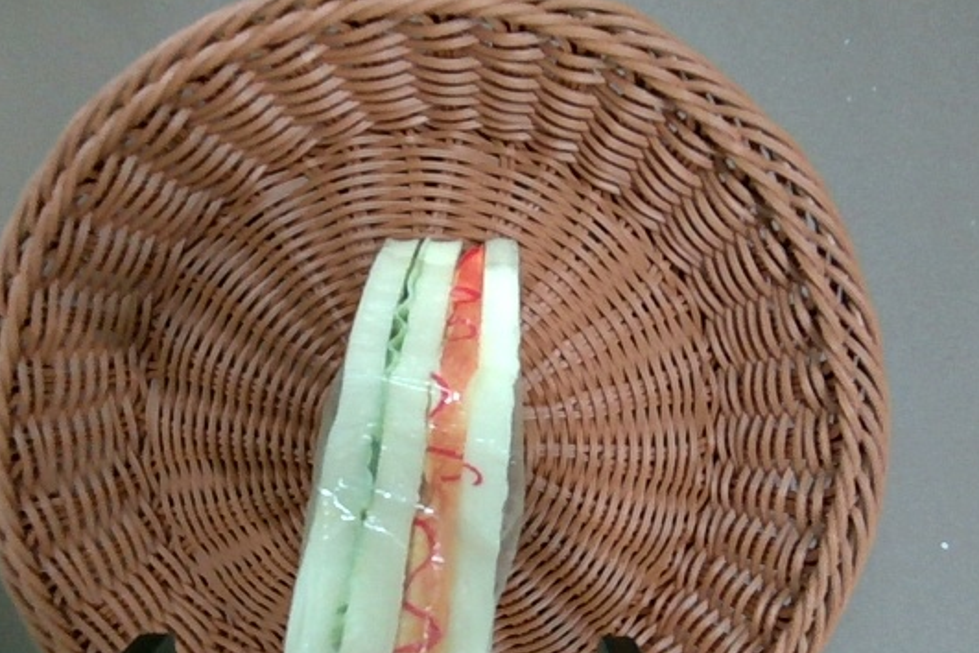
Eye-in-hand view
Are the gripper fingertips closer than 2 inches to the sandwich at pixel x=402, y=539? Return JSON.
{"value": true}
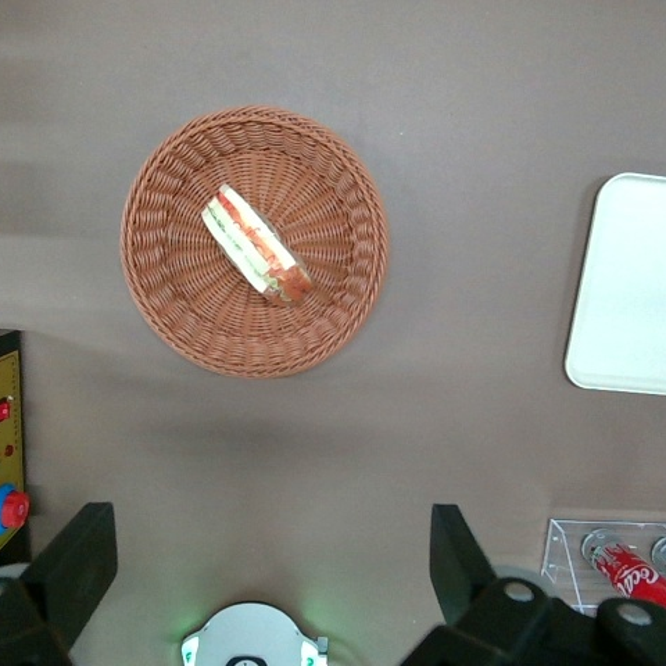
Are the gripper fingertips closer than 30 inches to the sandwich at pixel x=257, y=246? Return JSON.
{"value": true}
